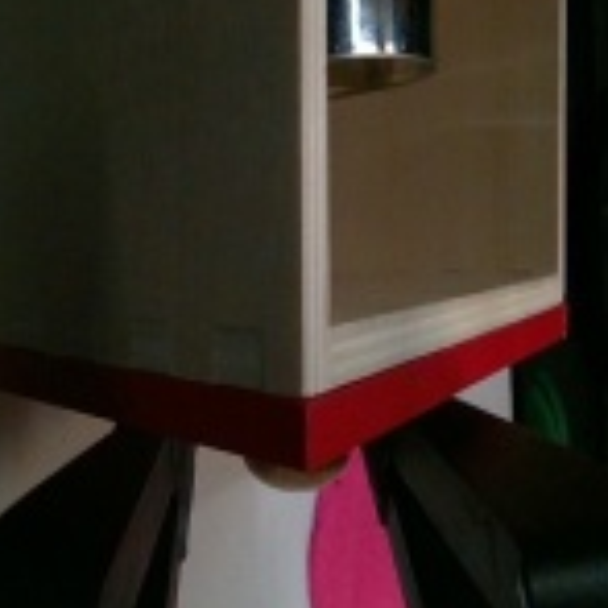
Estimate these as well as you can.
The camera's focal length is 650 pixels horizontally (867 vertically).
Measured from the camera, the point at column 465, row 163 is 0.153 m away.
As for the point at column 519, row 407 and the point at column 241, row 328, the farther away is the point at column 519, row 407.
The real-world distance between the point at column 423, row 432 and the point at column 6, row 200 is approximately 0.075 m.
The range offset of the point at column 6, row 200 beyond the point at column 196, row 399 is 0.024 m.
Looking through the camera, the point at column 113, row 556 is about 0.077 m away.
